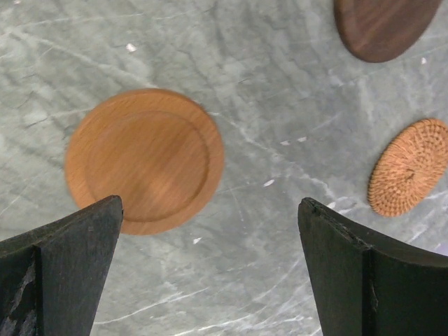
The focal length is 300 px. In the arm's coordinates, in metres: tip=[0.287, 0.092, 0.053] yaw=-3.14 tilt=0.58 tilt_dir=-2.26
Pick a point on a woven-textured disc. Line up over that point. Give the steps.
Woven-textured disc: pixel (414, 160)
Spot straight below the gripper: (184, 169)
Gap right in the image ≈ 0.212 m
Gap up in the image ≈ -0.030 m (as if seen from straight overhead; perspective puts the point's pixel above the landing spot)
Image right, in the arm's axes = (cos(yaw), sin(yaw)) = (cos(-3.14), sin(-3.14)) = (-1.000, -0.002)
Image up, in the arm's axes = (-sin(yaw), cos(yaw)) = (0.002, -1.000)
Move = gap right × image right + gap up × image up = 0.212 × (-1.000, -0.002) + (-0.030) × (0.002, -1.000) = (-0.212, 0.030) m
New position = tip + move = (0.287, 0.092) + (-0.212, 0.030) = (0.075, 0.122) m
Length of the move = √((-0.212)² + 0.030²) = 0.214 m
Lined up before moving (within 0.02 m)? 0.214 ≥ 0.02, so no
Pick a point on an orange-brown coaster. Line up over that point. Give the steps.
Orange-brown coaster: pixel (144, 157)
Spot straight below the gripper: (184, 169)
Gap right in the image ≈ -0.023 m
Gap up in the image ≈ 0.012 m
Image right, in the arm's axes = (cos(yaw), sin(yaw)) = (cos(-3.14), sin(-3.14)) = (-1.000, -0.002)
Image up, in the arm's axes = (-sin(yaw), cos(yaw)) = (0.002, -1.000)
Move = gap right × image right + gap up × image up = -0.023 × (-1.000, -0.002) + 0.012 × (0.002, -1.000) = (0.023, -0.012) m
New position = tip + move = (0.287, 0.092) + (0.023, -0.012) = (0.310, 0.080) m
Length of the move = √(0.023² + (-0.012)²) = 0.026 m
Lined up before moving (within 0.02 m)? 0.026 ≥ 0.02, so no
